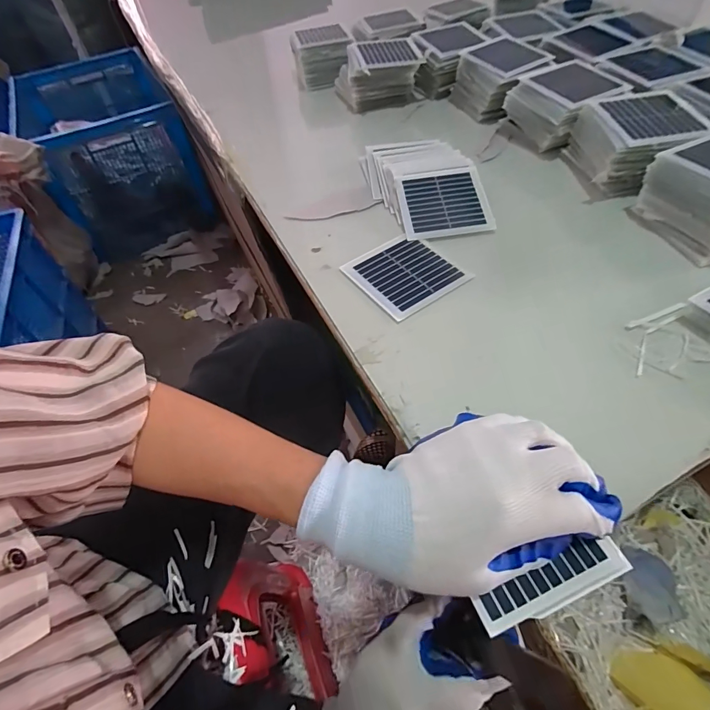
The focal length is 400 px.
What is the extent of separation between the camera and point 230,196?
1.226 meters

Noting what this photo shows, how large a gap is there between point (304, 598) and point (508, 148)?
0.886 metres

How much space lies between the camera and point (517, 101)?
0.521m

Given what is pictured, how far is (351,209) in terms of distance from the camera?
0.470 metres

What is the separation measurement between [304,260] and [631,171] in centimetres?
36.0

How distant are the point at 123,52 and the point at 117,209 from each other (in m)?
0.802

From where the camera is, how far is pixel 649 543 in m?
0.662

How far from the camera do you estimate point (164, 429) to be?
264mm

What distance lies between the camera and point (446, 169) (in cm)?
46.4

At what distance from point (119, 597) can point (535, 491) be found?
330mm

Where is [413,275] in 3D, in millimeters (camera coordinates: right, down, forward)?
(56, -77, 392)

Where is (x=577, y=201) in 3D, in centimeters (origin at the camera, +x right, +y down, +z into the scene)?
(25.2, -17.4, 45.7)

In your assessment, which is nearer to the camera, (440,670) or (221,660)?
(440,670)

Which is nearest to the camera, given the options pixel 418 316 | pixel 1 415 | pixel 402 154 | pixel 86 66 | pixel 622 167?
pixel 1 415

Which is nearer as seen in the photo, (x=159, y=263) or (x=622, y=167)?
(x=622, y=167)

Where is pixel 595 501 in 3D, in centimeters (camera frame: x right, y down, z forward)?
(13.5, 8.2, 22.7)

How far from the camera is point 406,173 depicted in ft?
1.542

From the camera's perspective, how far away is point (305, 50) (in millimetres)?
649

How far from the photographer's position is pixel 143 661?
30.7cm

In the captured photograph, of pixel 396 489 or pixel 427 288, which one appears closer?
pixel 396 489

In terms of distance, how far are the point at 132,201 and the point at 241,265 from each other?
1.655 ft

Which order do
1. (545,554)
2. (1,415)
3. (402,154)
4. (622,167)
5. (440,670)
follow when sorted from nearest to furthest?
(1,415), (545,554), (440,670), (622,167), (402,154)

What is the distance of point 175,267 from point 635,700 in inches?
70.65
